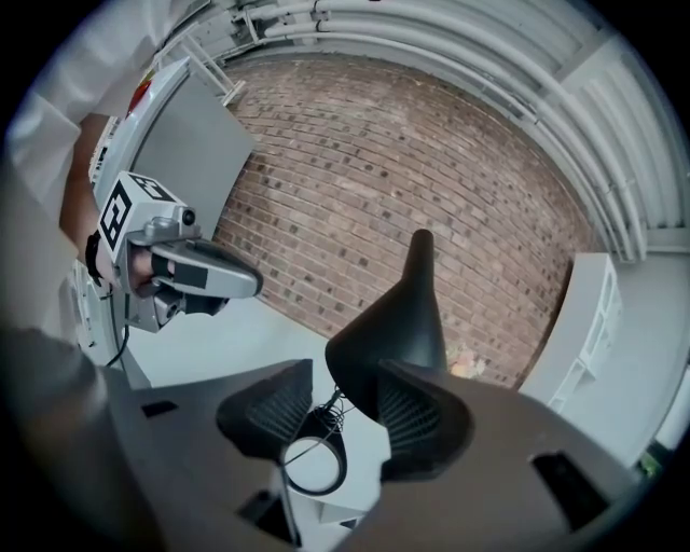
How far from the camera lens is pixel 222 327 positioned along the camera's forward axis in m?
0.50

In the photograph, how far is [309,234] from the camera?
0.73 meters

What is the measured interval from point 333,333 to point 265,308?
1.166ft

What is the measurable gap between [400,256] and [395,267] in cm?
5.8

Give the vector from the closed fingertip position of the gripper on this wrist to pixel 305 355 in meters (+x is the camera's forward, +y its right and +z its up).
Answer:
(0.490, -0.154, -0.256)

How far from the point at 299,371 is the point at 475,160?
1.12 metres

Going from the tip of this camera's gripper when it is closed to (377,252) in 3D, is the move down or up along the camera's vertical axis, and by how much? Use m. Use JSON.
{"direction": "up", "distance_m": 0.159}

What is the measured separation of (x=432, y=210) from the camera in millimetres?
671

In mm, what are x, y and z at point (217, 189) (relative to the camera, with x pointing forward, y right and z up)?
(596, -611, 414)

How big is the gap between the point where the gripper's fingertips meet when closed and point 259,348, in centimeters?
54.2

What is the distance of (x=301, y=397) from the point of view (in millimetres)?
79

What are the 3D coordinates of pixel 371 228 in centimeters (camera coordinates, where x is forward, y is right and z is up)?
(70.5, 11.0, 21.7)

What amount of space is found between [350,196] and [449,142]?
619mm

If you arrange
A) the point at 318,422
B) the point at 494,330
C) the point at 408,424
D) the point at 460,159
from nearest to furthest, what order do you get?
the point at 408,424
the point at 318,422
the point at 460,159
the point at 494,330

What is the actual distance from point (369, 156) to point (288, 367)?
0.87 m

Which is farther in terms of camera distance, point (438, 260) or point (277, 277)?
point (277, 277)

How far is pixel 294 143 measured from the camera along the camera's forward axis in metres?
0.69

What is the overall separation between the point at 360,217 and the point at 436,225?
1.149 ft

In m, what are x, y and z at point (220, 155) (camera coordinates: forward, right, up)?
(0.509, -0.553, 0.531)

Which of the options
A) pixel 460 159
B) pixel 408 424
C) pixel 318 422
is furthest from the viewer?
pixel 460 159

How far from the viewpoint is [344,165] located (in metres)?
0.69

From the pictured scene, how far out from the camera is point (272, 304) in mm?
779

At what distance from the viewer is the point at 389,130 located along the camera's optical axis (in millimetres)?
648

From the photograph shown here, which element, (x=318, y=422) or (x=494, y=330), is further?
(x=494, y=330)

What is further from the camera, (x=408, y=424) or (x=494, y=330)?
(x=494, y=330)

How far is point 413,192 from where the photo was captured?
26.44 inches

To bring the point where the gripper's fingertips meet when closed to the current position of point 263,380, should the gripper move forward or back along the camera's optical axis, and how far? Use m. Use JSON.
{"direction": "back", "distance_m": 0.050}
